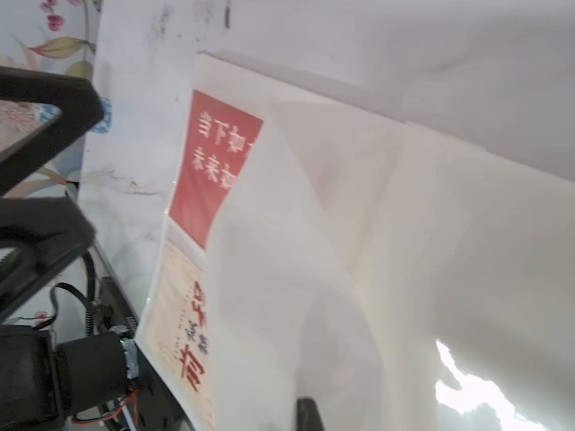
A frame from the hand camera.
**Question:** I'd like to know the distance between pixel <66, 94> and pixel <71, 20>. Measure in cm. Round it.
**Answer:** 44 cm

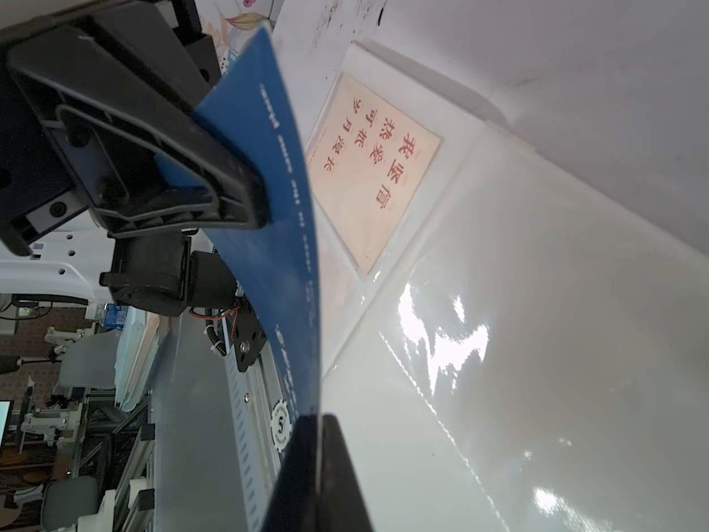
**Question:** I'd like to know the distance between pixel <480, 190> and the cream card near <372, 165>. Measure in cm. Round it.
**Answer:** 9 cm

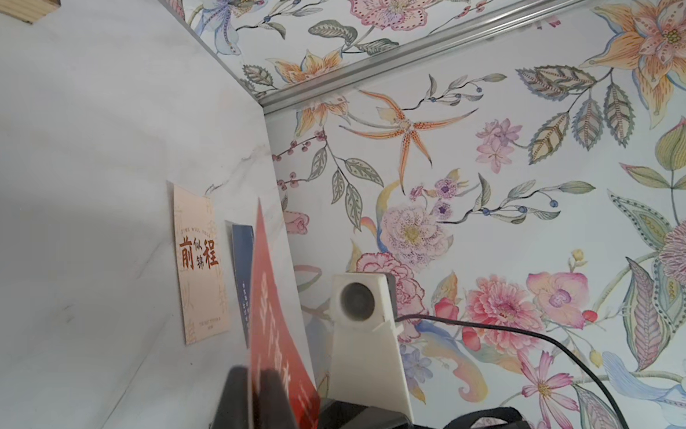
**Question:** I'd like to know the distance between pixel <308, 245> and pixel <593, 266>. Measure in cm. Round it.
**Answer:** 48 cm

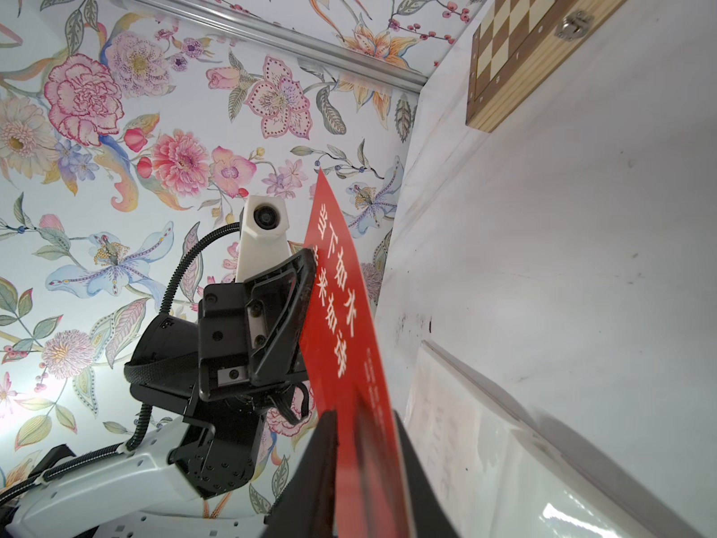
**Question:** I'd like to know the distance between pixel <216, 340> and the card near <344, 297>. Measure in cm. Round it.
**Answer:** 13 cm

